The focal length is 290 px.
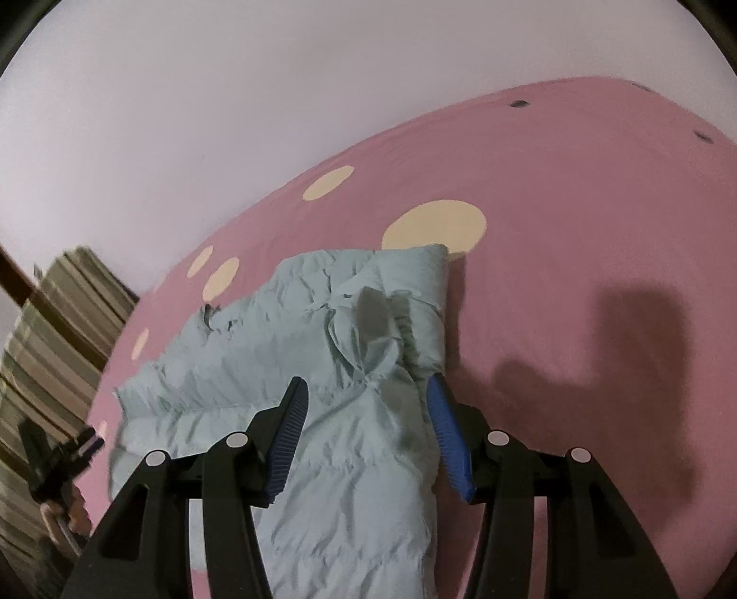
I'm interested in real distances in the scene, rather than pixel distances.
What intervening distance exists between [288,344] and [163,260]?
39.87 inches

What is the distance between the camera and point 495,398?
162 millimetres

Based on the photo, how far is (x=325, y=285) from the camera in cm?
29.3

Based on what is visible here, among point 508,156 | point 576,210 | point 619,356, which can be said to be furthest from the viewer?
point 508,156

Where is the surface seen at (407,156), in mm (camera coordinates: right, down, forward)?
(61, -226, 426)

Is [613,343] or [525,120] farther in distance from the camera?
[525,120]

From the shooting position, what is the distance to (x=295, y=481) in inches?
6.64

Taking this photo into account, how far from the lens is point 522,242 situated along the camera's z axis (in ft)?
0.727

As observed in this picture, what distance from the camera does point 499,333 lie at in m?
0.186

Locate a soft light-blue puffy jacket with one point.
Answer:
[317,373]

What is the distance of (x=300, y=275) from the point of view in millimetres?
328

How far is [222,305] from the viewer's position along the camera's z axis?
0.424 metres

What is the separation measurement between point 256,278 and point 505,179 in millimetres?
353

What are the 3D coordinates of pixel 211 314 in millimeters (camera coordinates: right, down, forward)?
(-245, 22, 415)

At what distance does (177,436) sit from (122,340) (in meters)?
0.856

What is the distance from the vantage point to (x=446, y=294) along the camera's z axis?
23.0 cm

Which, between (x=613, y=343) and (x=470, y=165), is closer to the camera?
(x=613, y=343)

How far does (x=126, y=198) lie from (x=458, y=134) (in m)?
0.993
